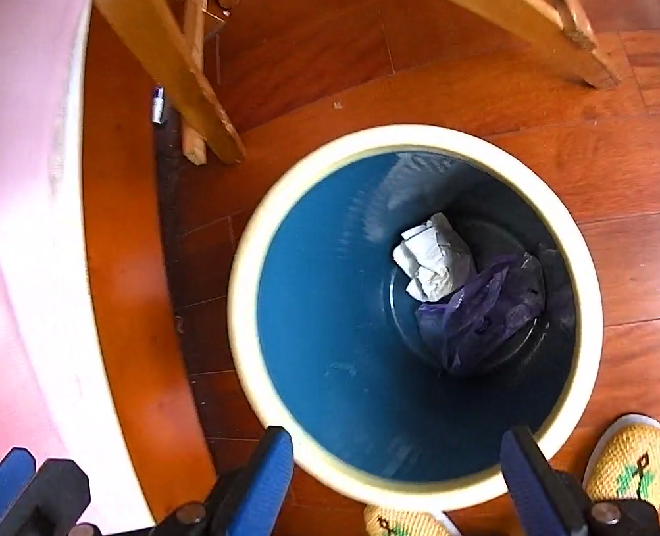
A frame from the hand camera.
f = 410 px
Prompt: From where this photo was taken, how far away is the point at (348, 211)? No need to be exact.
Response: 12 inches.

Prompt: I want to know how far the point at (306, 83) is from the camera. No need to be exact.
Response: 20 inches.

Prompt: Give me the depth of the point at (637, 298). No need to be exact.
Response: 14 inches.

Prompt: Taking the point at (385, 475) as the closer one, how much farther is the point at (105, 294)? No need to be exact.
Response: 5 inches.

Prompt: How far is the point at (216, 133) from me, looking through this camera? No need to be exact.
Response: 18 inches.

